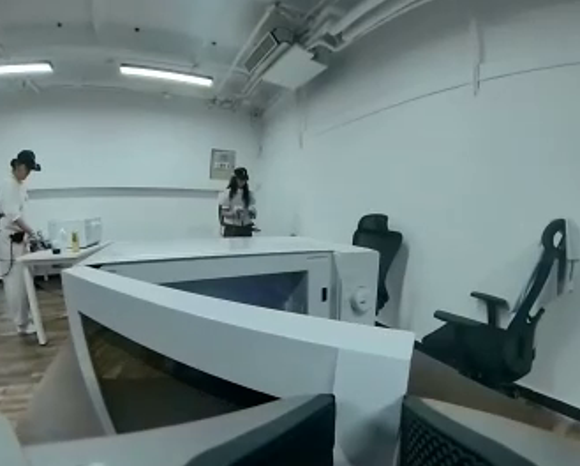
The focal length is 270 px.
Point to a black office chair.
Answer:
(513,329)

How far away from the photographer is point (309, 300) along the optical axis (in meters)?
0.438

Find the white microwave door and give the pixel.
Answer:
[221, 339]

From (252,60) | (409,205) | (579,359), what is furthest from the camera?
(252,60)

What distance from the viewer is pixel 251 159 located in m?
5.371

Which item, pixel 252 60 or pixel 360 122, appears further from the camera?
pixel 252 60

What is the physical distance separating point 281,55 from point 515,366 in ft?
11.800

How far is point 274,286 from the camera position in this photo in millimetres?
509

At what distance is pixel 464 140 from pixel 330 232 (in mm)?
1817

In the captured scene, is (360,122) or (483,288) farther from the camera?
(360,122)

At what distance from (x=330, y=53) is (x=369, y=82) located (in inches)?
26.29

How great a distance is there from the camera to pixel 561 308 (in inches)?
37.23

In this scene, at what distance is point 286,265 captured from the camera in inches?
16.40

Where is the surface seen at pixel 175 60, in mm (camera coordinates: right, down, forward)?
(-1703, -2392, 3574)

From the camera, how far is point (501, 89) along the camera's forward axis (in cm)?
133.4

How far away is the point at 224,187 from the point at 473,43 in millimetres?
4499

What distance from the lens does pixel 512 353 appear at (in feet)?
2.800

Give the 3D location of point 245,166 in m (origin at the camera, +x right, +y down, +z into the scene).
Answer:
(-0.867, -1.271, 5.340)

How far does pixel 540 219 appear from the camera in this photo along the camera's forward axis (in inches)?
43.71
